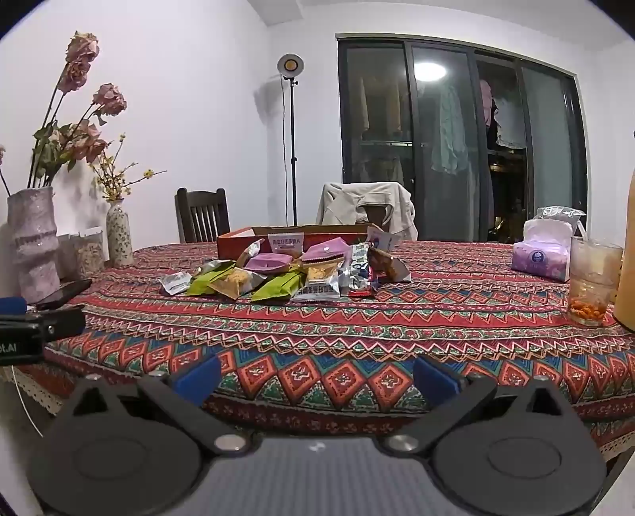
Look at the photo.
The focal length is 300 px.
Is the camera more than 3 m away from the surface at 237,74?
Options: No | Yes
No
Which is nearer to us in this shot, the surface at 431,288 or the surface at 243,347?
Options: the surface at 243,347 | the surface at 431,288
the surface at 243,347
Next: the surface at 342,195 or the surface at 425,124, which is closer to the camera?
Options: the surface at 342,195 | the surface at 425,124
the surface at 342,195
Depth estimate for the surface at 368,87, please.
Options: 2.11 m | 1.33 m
2.11 m
